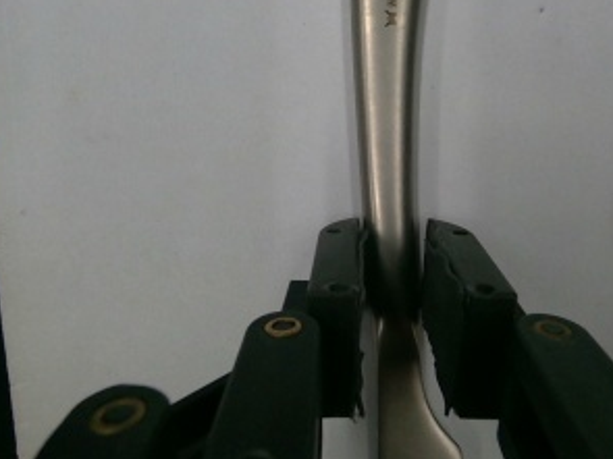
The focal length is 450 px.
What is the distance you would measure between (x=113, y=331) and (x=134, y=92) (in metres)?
0.05

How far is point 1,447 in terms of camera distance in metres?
0.11

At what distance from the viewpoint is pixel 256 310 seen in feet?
0.34

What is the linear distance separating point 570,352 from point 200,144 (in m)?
0.08

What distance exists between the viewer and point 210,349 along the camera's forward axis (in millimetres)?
106

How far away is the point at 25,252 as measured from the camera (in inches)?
4.17

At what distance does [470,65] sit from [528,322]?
5.8 centimetres

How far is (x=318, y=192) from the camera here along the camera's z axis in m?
0.10

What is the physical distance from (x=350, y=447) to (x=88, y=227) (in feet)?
0.25

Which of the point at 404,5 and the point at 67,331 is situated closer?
the point at 404,5

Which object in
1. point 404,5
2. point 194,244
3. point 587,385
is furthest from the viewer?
point 194,244

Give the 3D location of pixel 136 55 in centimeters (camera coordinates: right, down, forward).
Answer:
(-3.6, -3.7, 9.8)

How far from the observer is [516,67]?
9.4cm

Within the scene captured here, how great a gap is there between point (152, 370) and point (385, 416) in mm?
54

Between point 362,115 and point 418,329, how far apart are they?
0.04 m

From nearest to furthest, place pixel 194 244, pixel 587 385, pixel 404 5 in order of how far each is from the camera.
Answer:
pixel 587 385
pixel 404 5
pixel 194 244

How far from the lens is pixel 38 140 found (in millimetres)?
102

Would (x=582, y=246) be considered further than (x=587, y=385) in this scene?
Yes

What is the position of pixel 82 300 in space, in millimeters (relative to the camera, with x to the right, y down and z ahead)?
(-51, 16, 107)

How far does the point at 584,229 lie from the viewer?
9.7 cm

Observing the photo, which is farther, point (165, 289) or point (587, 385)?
point (165, 289)

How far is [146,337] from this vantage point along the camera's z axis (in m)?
0.11

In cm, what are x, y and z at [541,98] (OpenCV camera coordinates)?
(5.2, -2.9, 9.4)
